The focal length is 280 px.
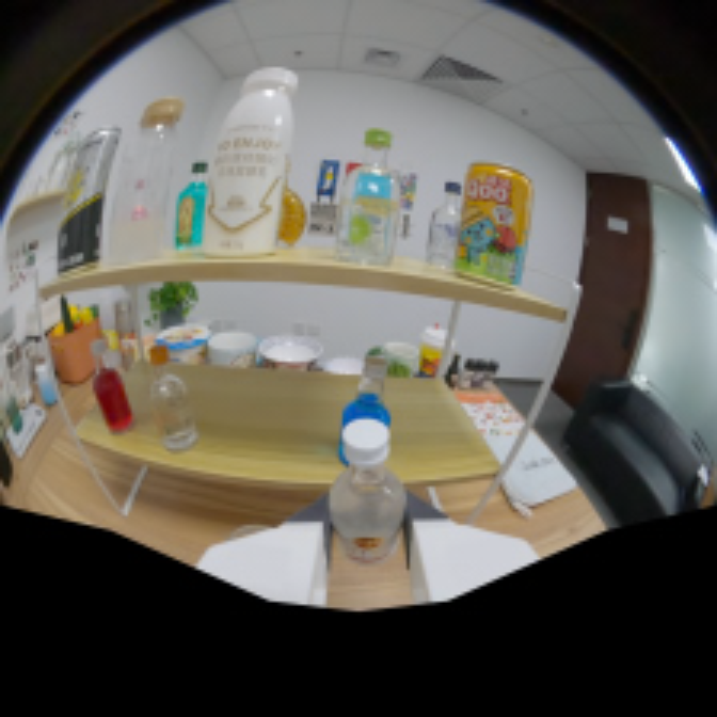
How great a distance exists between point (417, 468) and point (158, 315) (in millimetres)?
1426

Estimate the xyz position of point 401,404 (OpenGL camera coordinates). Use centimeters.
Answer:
(5.3, -5.5, -34.3)

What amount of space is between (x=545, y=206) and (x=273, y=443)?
2.758 m

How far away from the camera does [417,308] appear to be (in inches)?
82.59

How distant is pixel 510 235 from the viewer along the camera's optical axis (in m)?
0.156

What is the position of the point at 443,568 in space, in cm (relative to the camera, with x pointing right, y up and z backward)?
(2.5, -6.1, -6.2)

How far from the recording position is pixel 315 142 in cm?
146.7

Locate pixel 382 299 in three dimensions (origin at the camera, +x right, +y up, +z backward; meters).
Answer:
(0.176, 0.454, -2.035)

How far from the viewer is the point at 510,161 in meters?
1.595

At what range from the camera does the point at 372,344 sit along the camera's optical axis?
7.182ft

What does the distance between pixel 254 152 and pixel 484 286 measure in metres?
0.167

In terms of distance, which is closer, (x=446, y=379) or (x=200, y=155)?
(x=446, y=379)

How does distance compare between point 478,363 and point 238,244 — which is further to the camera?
point 478,363

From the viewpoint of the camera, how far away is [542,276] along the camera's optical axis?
207.1cm

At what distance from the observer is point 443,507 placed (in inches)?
14.83

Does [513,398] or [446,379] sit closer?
[446,379]

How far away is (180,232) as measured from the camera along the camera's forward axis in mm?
223

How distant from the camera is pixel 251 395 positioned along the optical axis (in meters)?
0.315

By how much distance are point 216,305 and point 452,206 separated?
204.6cm

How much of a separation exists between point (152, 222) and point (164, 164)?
4.8 centimetres

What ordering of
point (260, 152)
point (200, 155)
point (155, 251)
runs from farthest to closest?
point (200, 155), point (155, 251), point (260, 152)

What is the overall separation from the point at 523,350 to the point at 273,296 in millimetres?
2292

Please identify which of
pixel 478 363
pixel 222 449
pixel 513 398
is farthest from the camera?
pixel 513 398
